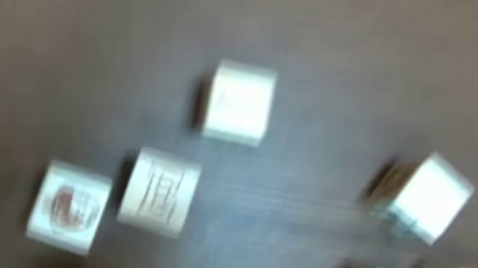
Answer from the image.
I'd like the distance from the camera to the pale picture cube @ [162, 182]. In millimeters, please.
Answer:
It's 246 mm away.
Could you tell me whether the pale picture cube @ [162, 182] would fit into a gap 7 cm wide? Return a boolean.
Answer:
true
